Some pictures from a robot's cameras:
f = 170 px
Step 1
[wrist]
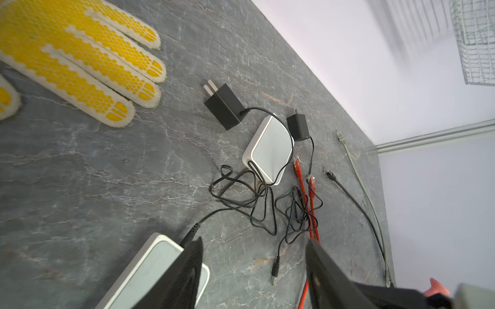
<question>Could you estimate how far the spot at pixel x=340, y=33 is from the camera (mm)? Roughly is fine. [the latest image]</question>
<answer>433 mm</answer>
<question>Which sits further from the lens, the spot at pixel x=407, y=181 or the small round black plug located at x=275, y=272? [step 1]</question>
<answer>the spot at pixel x=407, y=181</answer>
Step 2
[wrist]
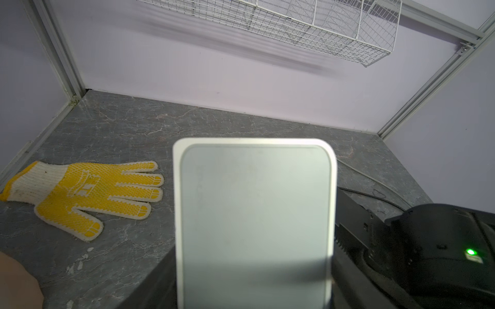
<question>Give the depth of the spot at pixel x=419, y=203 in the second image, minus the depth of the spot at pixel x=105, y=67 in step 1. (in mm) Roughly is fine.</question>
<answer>397 mm</answer>
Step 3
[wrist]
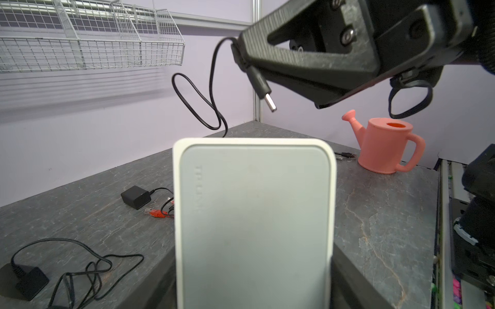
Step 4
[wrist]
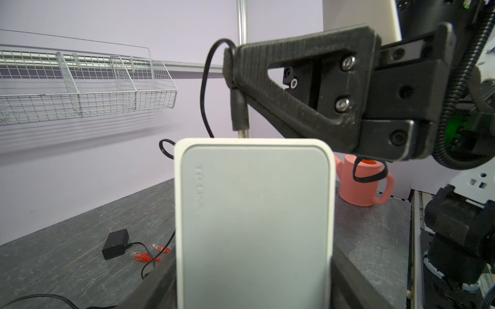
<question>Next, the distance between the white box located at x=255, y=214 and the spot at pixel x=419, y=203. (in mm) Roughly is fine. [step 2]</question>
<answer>753 mm</answer>
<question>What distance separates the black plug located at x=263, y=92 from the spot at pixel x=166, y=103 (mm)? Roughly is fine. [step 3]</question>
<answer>628 mm</answer>
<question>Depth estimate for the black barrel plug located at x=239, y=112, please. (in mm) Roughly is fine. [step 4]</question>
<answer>83 mm</answer>
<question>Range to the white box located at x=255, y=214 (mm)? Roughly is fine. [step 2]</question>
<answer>73 mm</answer>
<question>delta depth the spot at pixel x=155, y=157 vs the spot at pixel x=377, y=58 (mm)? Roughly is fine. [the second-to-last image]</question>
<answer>484 mm</answer>
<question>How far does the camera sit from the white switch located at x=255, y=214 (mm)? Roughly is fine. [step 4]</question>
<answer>72 mm</answer>
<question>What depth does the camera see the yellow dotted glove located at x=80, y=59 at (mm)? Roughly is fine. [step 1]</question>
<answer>160 mm</answer>
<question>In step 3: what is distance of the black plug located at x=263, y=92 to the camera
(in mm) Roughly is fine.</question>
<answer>101 mm</answer>
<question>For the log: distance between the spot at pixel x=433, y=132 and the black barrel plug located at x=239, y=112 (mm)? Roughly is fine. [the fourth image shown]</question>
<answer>102 mm</answer>
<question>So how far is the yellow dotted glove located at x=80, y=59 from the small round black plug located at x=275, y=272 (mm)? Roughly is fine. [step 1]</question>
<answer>332 mm</answer>
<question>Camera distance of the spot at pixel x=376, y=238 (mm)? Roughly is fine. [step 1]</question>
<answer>555 mm</answer>
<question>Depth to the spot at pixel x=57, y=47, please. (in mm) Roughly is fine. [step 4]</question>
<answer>423 mm</answer>
